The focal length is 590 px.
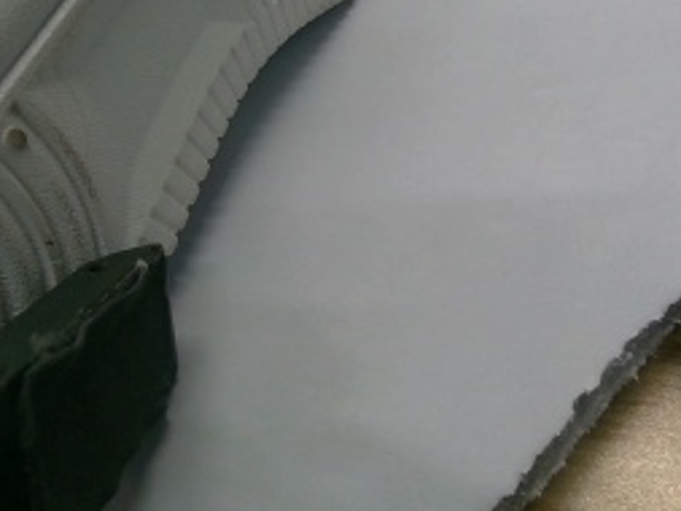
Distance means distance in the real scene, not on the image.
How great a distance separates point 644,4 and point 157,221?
0.12 metres

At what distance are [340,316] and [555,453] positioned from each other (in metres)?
0.04

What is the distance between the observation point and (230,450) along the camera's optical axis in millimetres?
94

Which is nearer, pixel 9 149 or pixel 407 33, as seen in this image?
pixel 9 149

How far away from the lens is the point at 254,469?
9.1 cm

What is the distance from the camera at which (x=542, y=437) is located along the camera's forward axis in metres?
0.08

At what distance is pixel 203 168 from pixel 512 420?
0.07 meters

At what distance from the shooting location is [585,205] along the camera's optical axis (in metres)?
0.10

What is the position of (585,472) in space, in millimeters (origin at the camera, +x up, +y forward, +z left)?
(-34, 89, -38)

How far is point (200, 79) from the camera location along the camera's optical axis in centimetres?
11.2

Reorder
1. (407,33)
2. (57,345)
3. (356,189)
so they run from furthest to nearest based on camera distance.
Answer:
(407,33), (356,189), (57,345)

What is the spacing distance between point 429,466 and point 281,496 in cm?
2.3

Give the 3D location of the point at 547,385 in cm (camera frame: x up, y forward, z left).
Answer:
(-1.9, 8.4, -3.1)

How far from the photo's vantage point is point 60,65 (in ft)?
0.28

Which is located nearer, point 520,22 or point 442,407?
point 442,407

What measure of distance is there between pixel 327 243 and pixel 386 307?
19 mm

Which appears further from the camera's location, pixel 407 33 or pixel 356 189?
pixel 407 33

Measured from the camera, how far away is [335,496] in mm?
86

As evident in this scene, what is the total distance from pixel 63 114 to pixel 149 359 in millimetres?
37

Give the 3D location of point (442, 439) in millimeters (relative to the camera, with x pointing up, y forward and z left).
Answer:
(-27, 84, -15)

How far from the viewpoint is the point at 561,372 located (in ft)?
0.28

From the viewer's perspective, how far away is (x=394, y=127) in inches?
4.94

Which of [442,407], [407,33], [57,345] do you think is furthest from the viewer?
[407,33]
